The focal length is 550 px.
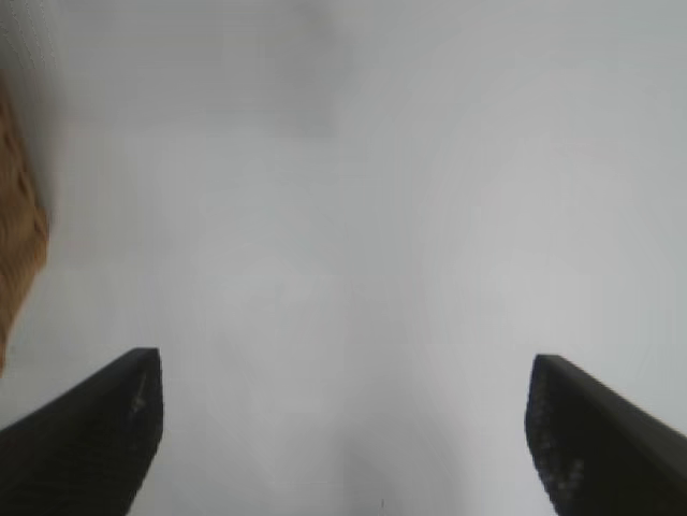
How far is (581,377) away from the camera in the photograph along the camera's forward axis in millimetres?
106

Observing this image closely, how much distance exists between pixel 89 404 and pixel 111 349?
0.705 ft

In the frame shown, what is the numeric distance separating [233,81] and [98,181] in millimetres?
80

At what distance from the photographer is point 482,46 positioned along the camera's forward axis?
23.9 cm

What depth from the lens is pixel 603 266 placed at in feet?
0.87

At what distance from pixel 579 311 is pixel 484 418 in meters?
0.07

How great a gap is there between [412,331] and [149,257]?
13.6 cm

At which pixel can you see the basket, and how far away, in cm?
(19, 247), 23.7 cm

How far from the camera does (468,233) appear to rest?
0.26 meters

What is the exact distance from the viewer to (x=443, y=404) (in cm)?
29.2

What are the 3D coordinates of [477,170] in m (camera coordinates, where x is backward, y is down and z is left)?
(-0.255, -0.035, -0.060)

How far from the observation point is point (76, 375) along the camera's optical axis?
0.29 m

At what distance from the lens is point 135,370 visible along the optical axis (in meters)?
0.10

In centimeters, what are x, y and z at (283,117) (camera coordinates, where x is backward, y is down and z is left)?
(-25.0, -5.8, 2.9)

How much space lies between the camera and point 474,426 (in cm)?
29.5
